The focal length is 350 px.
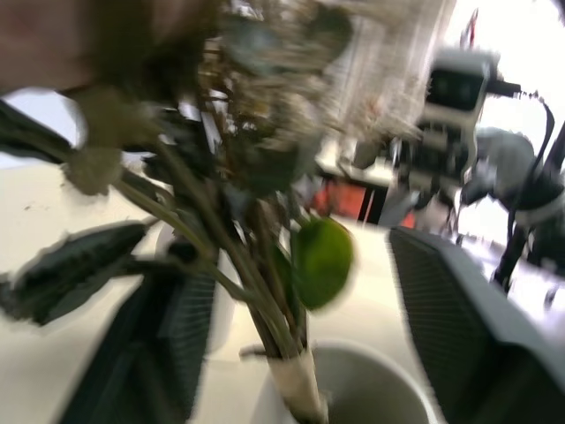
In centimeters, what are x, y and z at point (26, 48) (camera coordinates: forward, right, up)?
(6.8, -5.1, 3.3)

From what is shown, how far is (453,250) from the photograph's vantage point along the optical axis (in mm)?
75

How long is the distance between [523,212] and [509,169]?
0.081 meters

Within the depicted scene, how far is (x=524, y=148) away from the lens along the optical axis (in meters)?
0.308

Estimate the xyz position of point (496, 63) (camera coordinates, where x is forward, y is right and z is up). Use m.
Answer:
(0.237, 0.148, 0.104)

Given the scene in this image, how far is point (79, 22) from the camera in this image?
0.214ft

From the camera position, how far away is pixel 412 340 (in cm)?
8.2

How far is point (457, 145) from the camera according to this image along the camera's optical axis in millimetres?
266

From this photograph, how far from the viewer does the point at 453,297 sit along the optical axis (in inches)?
2.57

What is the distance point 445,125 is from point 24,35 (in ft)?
0.855

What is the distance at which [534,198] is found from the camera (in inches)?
13.69

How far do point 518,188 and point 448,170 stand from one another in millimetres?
100

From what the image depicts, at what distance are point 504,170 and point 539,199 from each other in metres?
0.068

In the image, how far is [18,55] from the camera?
70mm

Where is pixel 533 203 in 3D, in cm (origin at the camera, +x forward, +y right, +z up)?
(35.4, 25.8, 1.0)

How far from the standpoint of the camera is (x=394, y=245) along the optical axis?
100 millimetres
